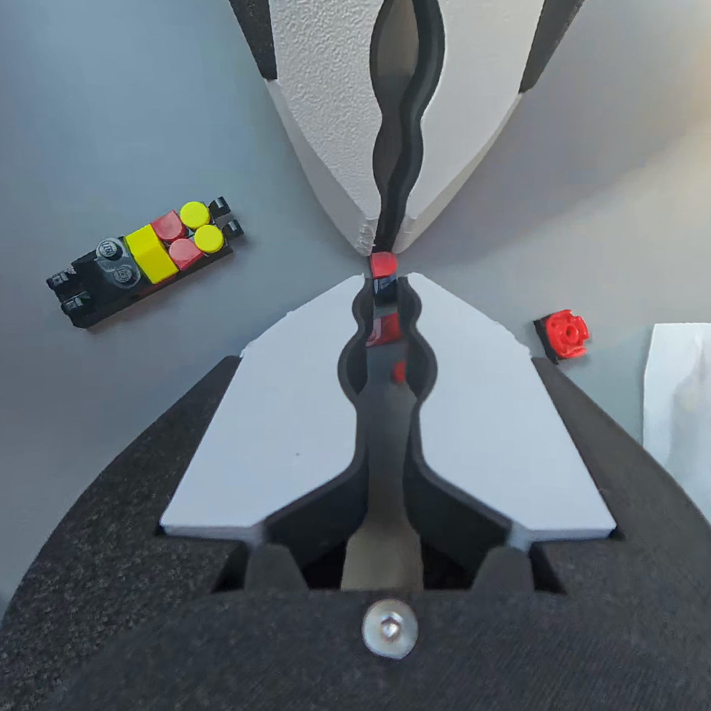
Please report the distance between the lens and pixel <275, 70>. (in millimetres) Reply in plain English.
The distance from the camera to pixel <275, 70> is 94 mm.
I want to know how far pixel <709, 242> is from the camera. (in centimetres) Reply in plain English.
Measured from the camera, pixel <709, 242> is 15.4 cm away.
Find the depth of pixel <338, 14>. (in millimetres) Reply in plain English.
The estimated depth of pixel <338, 14> from the camera is 88 mm.
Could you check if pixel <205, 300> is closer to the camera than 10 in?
yep
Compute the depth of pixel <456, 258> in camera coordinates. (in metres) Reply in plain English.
From the viewpoint of this photo, pixel <456, 258> is 0.148 m away.
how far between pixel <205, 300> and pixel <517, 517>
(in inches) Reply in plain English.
The vector from pixel <205, 300> to pixel <517, 517> has a length of 4.4 in.
